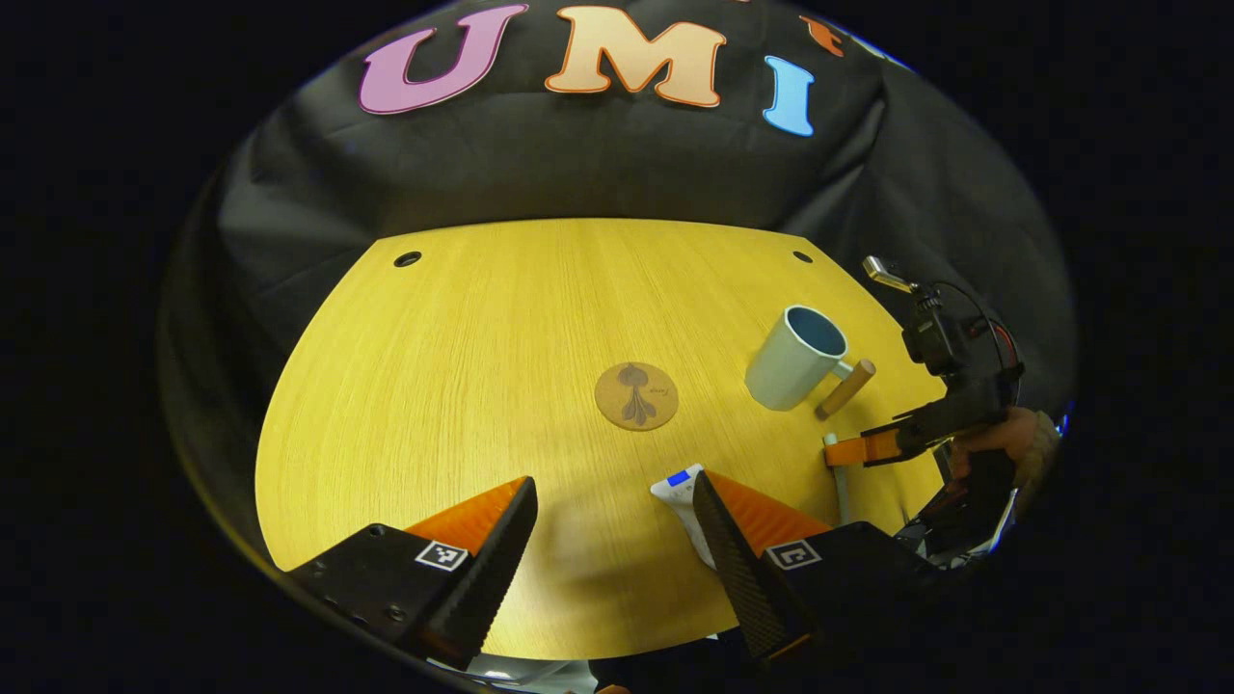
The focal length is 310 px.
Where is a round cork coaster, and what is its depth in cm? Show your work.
Pixel: (635, 395)
Opposite edges: (595, 397), (678, 397)
Apparent size = 678 - 595 = 83 px
Actual size ≈ 7.3 cm
Depth = focal length * actual size / apparent size = 310 * 7.3 / 83 = 27.3 cm
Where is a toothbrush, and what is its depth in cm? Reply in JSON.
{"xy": [839, 477], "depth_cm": 20.3}
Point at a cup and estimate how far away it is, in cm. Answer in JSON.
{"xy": [795, 357], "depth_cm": 21.5}
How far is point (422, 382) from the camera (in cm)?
24.7
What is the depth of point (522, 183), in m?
0.51
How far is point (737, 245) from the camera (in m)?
0.56
